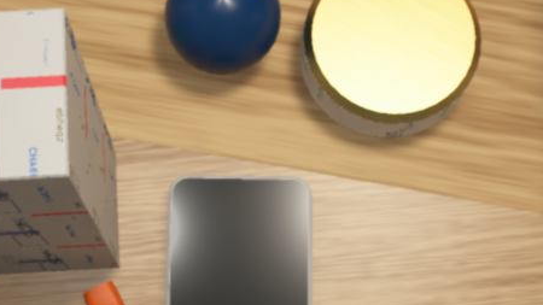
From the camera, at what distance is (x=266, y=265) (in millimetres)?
573

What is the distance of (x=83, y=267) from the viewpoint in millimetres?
567

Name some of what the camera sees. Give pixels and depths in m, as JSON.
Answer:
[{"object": "ball", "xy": [222, 16], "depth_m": 0.553}, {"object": "can", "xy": [389, 46], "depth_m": 0.573}]

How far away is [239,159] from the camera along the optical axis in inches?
23.36

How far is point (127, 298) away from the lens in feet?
1.88
